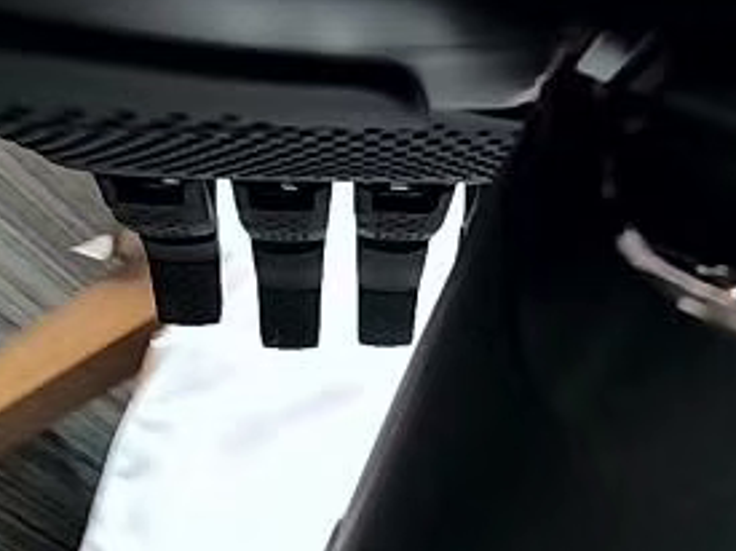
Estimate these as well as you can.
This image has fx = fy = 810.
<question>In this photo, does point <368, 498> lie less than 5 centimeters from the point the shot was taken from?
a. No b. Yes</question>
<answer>a</answer>
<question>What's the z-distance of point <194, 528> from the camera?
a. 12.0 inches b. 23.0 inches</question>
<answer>a</answer>
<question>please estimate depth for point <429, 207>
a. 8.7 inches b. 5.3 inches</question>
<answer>b</answer>
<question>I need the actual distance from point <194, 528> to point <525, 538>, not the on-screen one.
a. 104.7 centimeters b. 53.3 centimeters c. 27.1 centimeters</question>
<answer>c</answer>
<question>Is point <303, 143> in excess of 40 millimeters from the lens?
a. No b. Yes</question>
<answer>b</answer>
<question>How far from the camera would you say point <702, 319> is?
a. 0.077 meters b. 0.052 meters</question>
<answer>b</answer>
